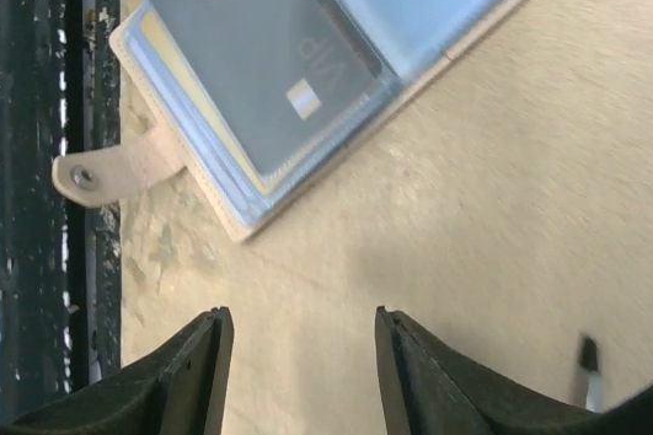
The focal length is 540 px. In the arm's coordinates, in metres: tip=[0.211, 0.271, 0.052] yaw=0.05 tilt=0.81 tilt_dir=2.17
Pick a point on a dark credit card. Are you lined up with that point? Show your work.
Dark credit card: pixel (266, 33)
Going straight down, the gripper lands at: (359, 268)
Offset right in the picture ≈ -0.029 m
Offset up in the picture ≈ 0.078 m
Picture right, in the arm's axes = (cos(yaw), sin(yaw)) = (cos(0.05), sin(0.05)) = (0.999, 0.050)
Picture up, in the arm's axes = (-sin(yaw), cos(yaw)) = (-0.050, 0.999)
Move = offset right * picture right + offset up * picture up = -0.029 * (0.999, 0.050) + 0.078 * (-0.050, 0.999) = (-0.033, 0.076) m
Goal = tip + move = (0.211, 0.271) + (-0.033, 0.076) = (0.178, 0.347) m
Distance to move = sqrt((-0.033)^2 + 0.076^2) = 0.083 m
Lined up (within 0.02 m)? 0.083 >= 0.02, so no
